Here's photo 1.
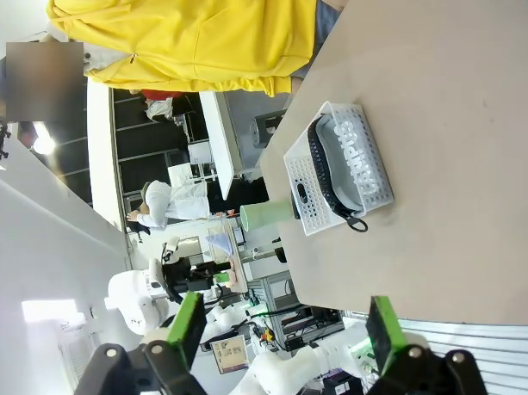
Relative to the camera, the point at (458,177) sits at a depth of 37.1 cm.
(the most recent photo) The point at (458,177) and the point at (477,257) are 11.3 cm apart.
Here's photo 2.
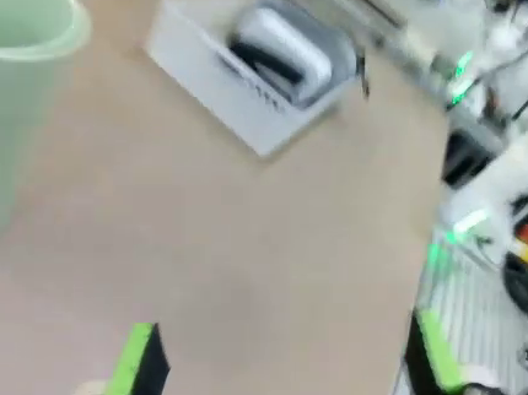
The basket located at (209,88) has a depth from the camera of 48.8 cm.
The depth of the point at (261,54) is 57.5 cm.
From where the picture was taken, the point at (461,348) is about 69.1 cm away.
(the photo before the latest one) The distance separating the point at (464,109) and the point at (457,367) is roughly 36.0 cm.
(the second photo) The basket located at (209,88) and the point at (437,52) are 228.4 cm apart.
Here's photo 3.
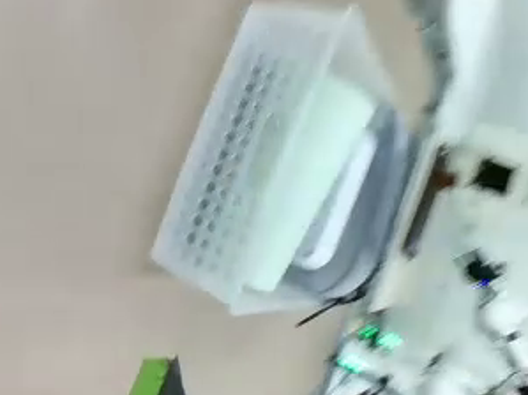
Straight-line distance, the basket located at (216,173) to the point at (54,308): 14.0 cm.
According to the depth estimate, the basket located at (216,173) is 42.5 cm from the camera.
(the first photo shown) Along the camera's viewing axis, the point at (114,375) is 8.3 cm out.
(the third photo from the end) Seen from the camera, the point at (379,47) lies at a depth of 45.3 cm.
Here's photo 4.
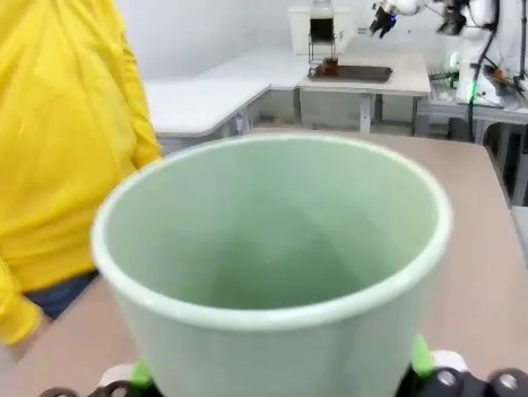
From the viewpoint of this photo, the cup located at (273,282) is 14.4 cm away.
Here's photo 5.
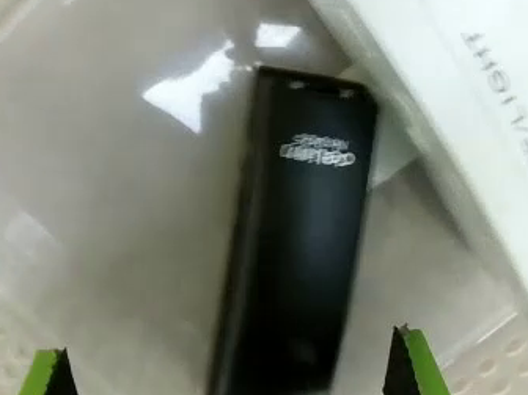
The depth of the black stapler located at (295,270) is 15.6 cm.
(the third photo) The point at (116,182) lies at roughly 37.4 cm from the camera.
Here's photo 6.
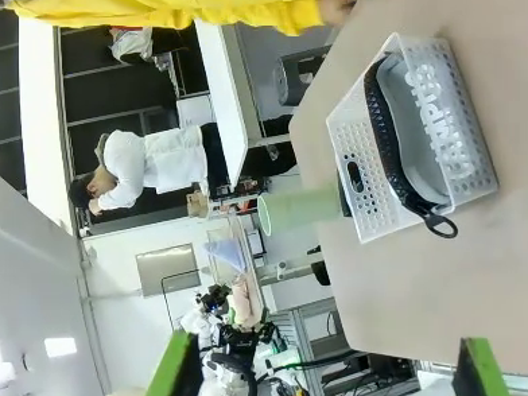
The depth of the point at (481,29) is 47.1 cm.
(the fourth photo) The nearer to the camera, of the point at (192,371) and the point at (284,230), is the point at (192,371).
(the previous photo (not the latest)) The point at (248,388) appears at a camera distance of 16.7 cm.
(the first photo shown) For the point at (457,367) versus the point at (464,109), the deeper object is the point at (464,109).
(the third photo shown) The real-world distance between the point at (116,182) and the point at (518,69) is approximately 364.0 cm.
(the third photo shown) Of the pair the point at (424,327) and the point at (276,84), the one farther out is the point at (424,327).
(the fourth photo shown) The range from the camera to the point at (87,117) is 55.0 cm.
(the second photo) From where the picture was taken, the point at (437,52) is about 236.6 cm away.
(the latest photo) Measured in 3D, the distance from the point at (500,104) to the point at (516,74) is 4.2 cm.
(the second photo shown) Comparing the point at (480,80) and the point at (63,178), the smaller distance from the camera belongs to the point at (63,178).
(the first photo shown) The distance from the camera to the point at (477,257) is 35.1 cm.
